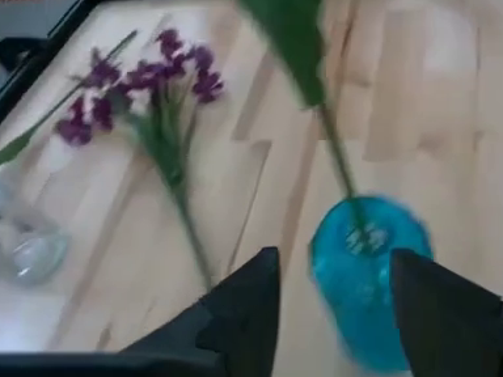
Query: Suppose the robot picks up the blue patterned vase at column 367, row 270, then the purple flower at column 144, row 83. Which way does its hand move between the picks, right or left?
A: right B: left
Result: B
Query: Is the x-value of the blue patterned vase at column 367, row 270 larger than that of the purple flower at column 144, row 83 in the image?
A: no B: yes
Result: B
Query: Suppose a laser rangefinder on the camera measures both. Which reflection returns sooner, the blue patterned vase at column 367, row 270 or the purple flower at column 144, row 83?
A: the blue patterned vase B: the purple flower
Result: A
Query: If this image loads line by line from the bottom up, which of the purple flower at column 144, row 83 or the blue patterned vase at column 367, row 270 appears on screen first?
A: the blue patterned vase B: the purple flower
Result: A
